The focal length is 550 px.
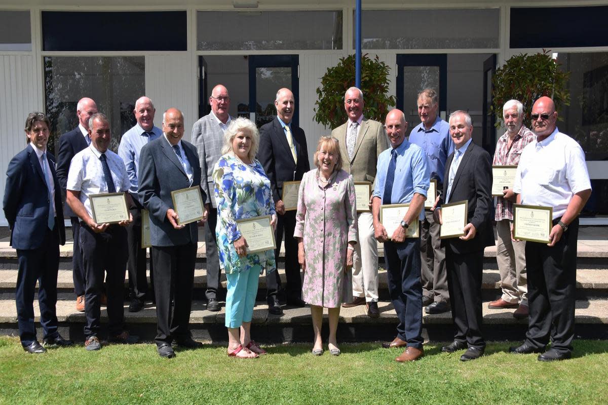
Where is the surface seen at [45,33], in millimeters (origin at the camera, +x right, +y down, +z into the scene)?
(-4321, -2829, 9234)

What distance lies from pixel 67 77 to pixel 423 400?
8.10 meters

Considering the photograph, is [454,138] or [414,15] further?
[414,15]

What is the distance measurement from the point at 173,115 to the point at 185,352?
2.12 m

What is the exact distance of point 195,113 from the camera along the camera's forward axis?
930 cm

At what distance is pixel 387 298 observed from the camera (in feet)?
19.5

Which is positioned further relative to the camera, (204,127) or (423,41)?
(423,41)

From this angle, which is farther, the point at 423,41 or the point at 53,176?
the point at 423,41

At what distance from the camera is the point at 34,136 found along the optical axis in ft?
16.4

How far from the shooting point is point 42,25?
30.2 feet

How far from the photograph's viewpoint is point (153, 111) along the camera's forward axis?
19.5 feet

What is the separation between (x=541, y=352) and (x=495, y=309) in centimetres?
84

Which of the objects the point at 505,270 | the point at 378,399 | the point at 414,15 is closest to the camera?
the point at 378,399

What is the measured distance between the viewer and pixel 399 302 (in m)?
4.86

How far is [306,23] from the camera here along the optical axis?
925cm

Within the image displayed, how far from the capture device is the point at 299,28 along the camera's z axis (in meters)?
9.27

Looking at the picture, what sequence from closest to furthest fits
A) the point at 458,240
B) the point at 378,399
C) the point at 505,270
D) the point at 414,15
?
the point at 378,399, the point at 458,240, the point at 505,270, the point at 414,15

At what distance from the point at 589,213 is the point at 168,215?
7.52 metres

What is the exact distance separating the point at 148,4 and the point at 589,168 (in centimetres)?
790

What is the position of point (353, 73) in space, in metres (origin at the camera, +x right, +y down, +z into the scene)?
(0.73, -1.91, 8.16)

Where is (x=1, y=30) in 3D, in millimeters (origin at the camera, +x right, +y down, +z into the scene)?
(-5034, -2873, 9188)

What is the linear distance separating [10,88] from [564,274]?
28.8ft

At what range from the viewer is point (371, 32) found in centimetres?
927
